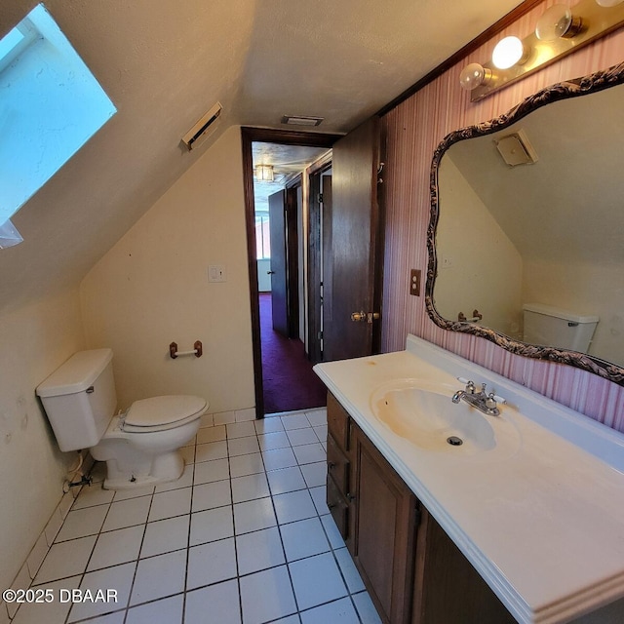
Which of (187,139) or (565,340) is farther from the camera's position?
(187,139)

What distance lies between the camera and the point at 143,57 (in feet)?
2.64

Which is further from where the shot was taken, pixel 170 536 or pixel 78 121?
pixel 170 536

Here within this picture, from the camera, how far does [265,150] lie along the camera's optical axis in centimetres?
286

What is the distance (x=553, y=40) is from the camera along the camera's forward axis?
0.96 m

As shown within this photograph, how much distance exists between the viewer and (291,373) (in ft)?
11.3

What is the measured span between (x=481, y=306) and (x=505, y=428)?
0.48 meters

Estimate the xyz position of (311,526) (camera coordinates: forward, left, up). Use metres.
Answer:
(1.62, 0.00, -1.01)

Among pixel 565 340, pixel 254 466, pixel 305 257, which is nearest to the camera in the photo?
pixel 565 340

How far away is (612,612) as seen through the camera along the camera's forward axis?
0.91 meters

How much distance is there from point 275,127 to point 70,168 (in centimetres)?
156

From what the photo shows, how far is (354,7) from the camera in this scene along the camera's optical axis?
1067 millimetres

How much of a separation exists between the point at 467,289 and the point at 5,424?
186 centimetres

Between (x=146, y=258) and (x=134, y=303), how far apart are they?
0.30 metres

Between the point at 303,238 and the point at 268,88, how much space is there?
2.32 m

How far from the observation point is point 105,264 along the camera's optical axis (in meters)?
2.10

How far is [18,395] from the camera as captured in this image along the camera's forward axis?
1373 millimetres

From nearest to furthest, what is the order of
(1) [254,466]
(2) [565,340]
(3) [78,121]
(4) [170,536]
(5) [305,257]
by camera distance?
(3) [78,121]
(2) [565,340]
(4) [170,536]
(1) [254,466]
(5) [305,257]

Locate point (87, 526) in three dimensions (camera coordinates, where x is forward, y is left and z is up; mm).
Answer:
(1625, 1065, -1014)

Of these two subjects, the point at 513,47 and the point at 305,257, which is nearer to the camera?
the point at 513,47

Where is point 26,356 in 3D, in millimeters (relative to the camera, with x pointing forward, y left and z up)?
(1454, 1210, -188)

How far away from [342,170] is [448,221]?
2.96 feet

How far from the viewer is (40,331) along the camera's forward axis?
158 cm
